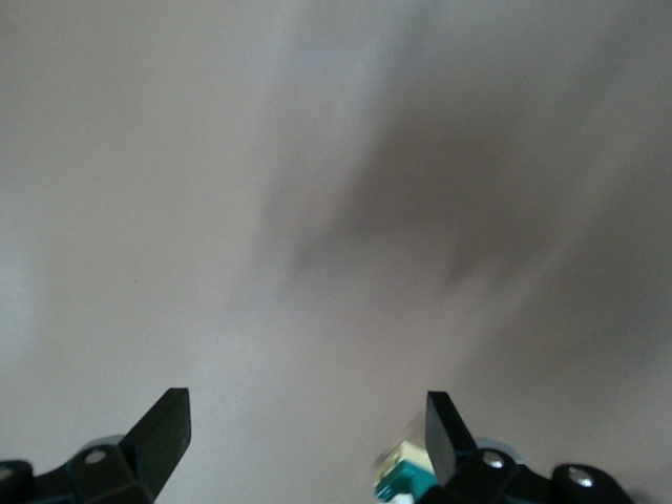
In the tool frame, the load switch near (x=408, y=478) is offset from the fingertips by 6.3 cm right, 11.7 cm down and 11.4 cm forward.
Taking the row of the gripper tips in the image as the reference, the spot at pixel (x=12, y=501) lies below it.
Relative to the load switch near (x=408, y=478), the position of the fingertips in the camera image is higher.
